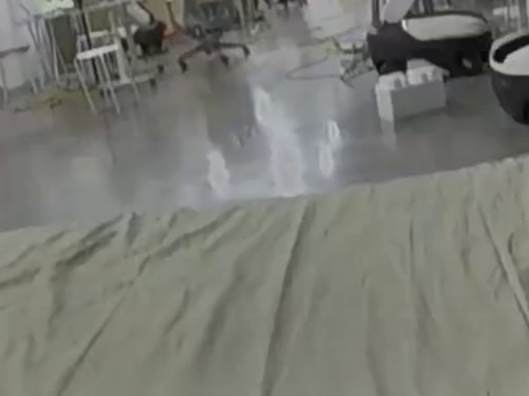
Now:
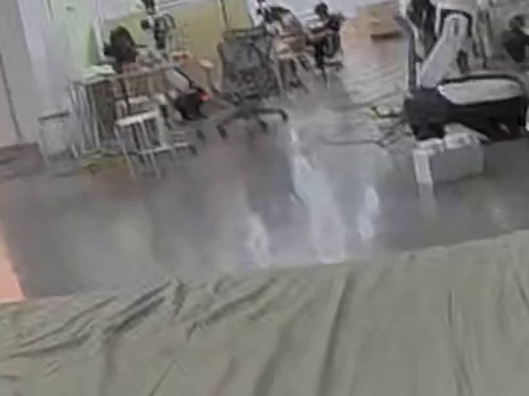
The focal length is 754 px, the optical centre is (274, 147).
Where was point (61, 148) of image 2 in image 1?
[21, 83]
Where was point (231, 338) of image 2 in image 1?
[186, 272]
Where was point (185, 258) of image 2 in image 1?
[144, 192]
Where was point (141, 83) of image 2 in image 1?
[102, 17]
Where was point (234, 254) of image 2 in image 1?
[194, 187]
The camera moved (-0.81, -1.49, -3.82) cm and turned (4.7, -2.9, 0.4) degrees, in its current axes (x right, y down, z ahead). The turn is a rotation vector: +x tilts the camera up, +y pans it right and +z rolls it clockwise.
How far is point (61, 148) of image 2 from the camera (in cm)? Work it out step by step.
Match in image 1: (21, 83)
Lens distortion: too large to triangulate
Depth by eye ~ 748.5 cm
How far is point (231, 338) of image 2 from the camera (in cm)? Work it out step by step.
Match in image 1: (186, 272)
Lens distortion: small
Corrected for the turn = (186, 272) rotated by (-4.7, 2.9, -0.4) degrees = (224, 336)
Disparity in x = 224 - 231 = -7 px, too small to triangulate
Depth by eye ~ 102.7 cm
